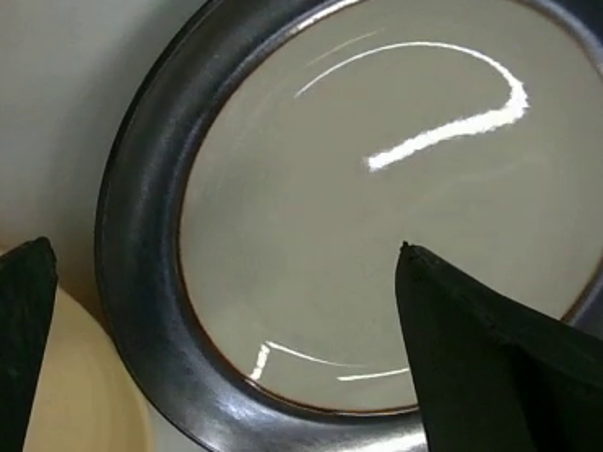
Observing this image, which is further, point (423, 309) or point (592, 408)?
point (423, 309)

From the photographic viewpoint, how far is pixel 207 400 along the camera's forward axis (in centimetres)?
24.1

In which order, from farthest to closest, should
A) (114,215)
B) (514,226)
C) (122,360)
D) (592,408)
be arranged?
1. (514,226)
2. (122,360)
3. (114,215)
4. (592,408)

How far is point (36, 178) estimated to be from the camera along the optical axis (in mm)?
205

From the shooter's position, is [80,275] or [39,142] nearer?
[39,142]

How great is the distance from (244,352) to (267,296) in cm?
2.6

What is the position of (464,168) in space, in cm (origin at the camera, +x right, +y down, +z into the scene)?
(6.1, -2.2, 24.4)

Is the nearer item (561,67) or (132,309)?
(132,309)

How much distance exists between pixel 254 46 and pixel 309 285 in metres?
0.10

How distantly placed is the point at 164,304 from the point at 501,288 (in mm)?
141

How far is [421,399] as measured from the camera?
0.435 ft

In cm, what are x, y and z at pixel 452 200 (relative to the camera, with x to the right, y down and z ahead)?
(5.8, -1.0, 24.9)

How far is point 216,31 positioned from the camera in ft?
0.59

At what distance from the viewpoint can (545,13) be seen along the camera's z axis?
220 mm

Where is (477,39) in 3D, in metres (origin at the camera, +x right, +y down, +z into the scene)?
(0.061, -0.065, 0.221)

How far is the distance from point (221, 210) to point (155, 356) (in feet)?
0.18

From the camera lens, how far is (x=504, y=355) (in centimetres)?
9.0

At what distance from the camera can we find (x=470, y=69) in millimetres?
226

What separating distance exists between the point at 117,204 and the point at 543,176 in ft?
0.54

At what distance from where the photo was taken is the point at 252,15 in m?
0.18

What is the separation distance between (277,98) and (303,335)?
0.10 m

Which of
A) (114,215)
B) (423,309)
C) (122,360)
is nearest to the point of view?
(423,309)

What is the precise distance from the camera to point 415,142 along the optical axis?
234mm
